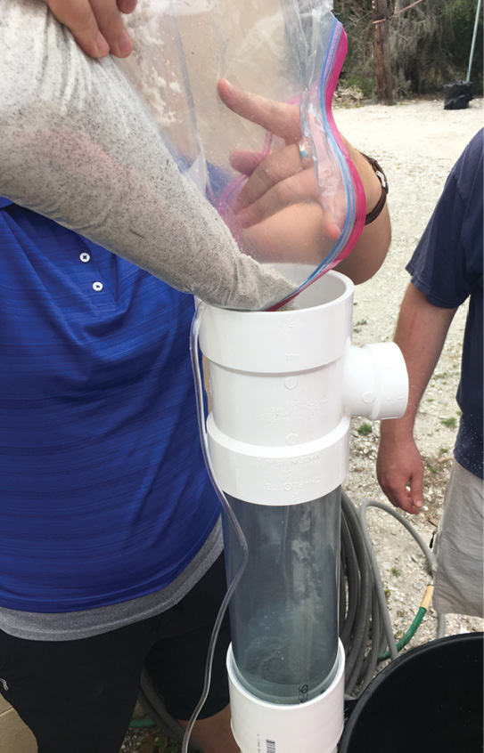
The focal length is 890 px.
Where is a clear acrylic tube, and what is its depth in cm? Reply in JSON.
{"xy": [286, 598], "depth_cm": 80.8}
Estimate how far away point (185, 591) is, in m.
1.192
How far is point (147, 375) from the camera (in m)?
1.037
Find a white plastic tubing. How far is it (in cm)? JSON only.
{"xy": [292, 394], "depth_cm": 73.0}
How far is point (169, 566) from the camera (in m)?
1.152
